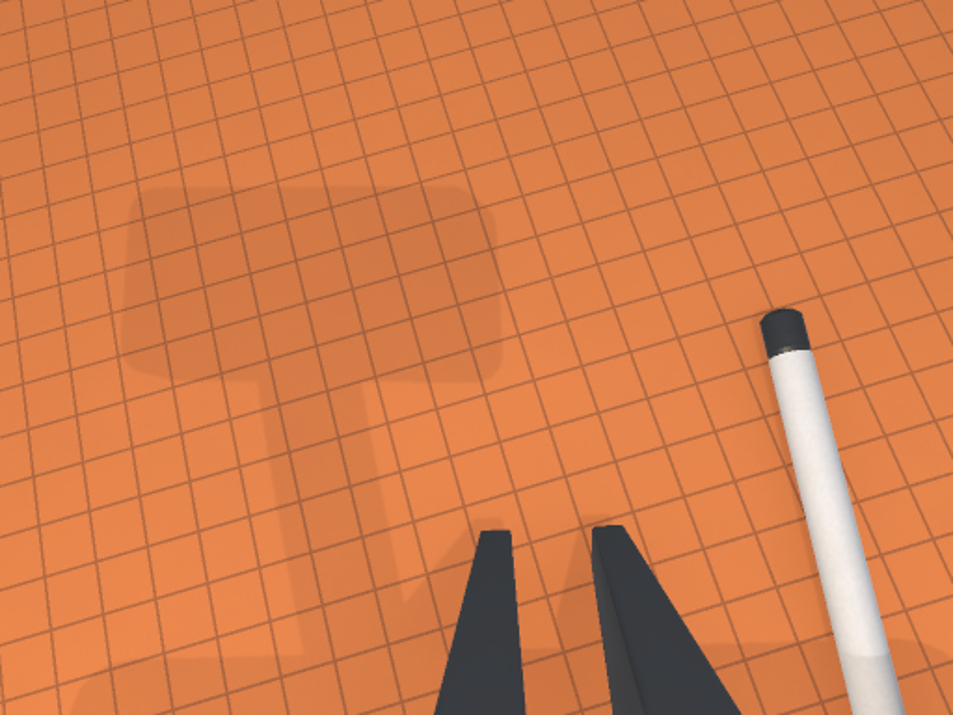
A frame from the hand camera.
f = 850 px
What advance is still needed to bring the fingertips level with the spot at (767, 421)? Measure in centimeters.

1.8 centimeters

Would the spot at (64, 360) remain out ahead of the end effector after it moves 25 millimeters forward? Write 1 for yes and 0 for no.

1

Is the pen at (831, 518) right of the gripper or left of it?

Right

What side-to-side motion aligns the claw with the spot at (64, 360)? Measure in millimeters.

Left: 95 millimeters

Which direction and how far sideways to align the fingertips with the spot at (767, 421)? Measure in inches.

Right: 1.6 inches

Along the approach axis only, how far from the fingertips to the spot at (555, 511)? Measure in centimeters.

0.8 centimeters

